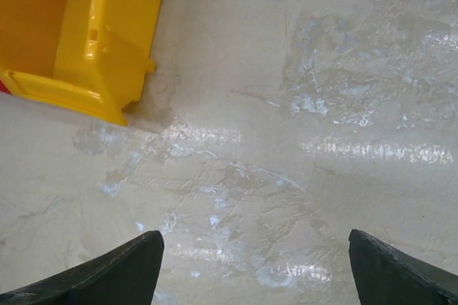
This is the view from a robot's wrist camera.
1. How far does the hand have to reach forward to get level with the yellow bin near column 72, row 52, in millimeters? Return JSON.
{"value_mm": 222}
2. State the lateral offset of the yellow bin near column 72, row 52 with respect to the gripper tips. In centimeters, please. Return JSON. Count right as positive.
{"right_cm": -17.5}
